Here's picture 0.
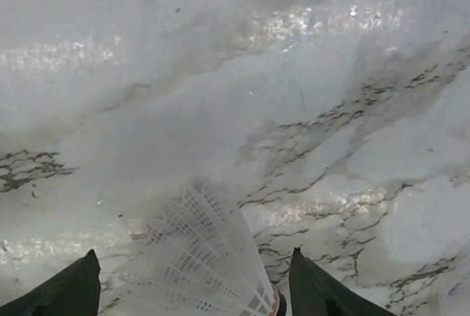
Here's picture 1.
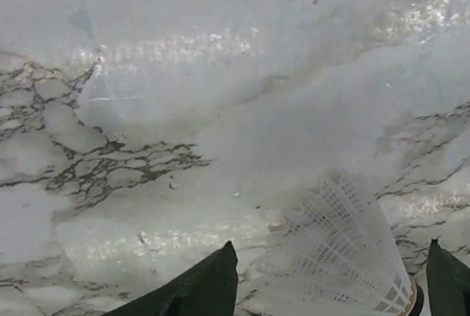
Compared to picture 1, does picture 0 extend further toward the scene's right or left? Right
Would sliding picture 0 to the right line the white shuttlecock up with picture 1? Yes
